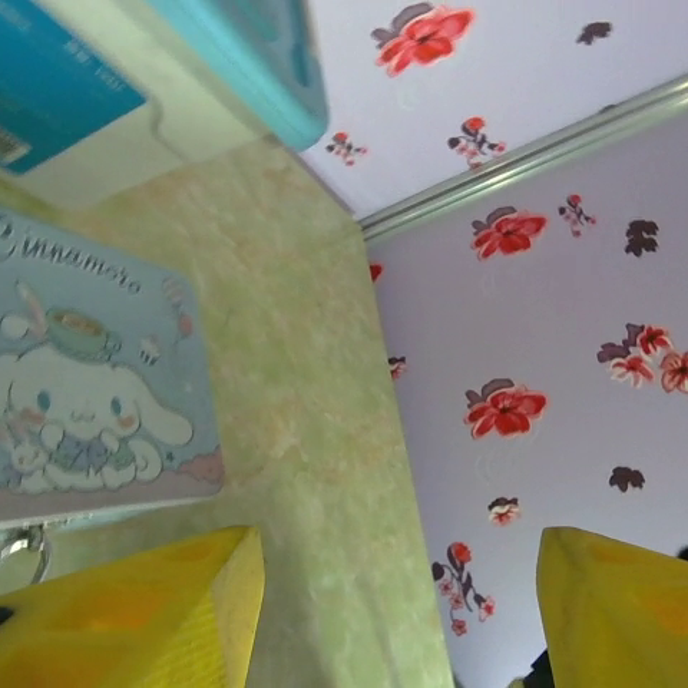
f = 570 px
Does the end effector have to travel left to line up with the label? Answer yes or no.

Yes.

What's the approach distance from the fingertips to the label, in cm? Just the number.

21.9

How much up or down, in tool terms, separates the jaws' aim from the label, in cm?

up by 4.7

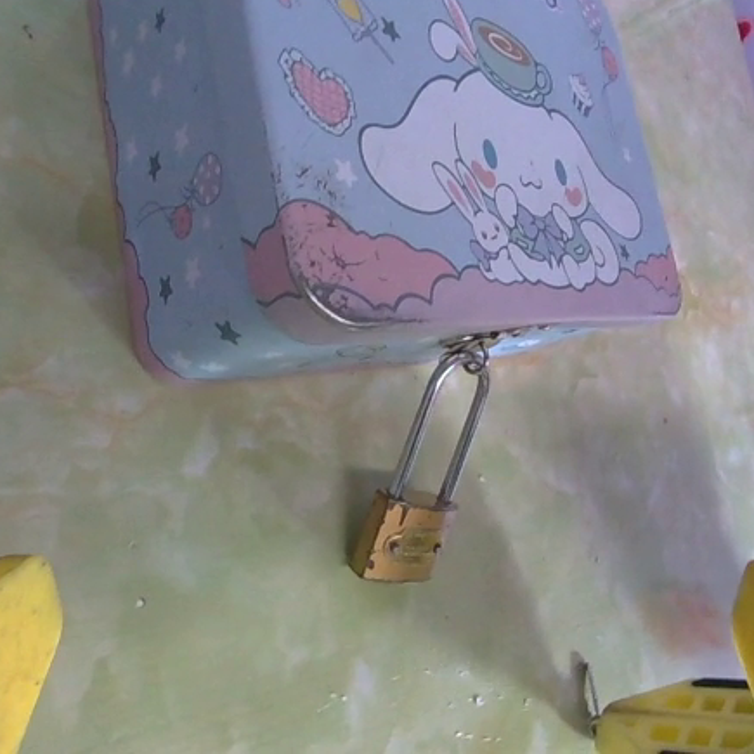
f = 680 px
What's the approach distance from the fingertips to the padlock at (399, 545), in cm? Just the number.

7.7

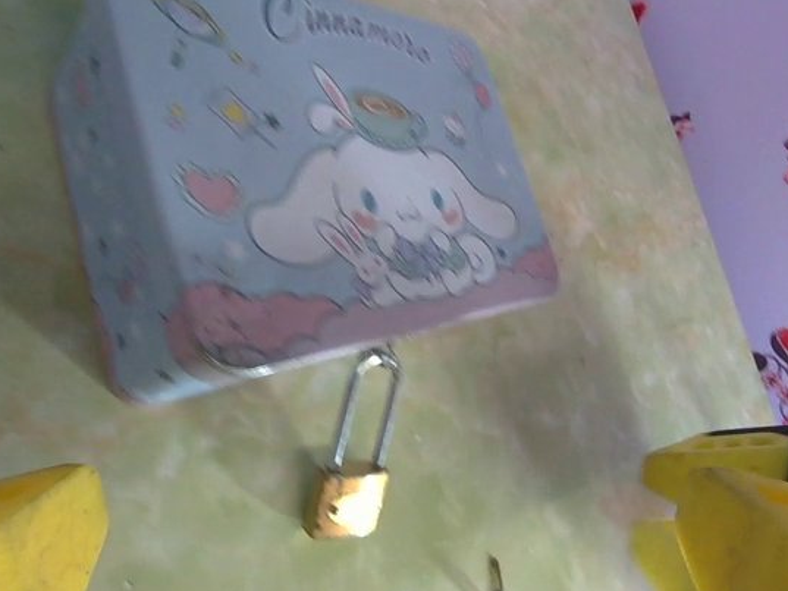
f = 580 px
What's the approach distance from the fingertips to the padlock, in cm? Just the number.

7.9

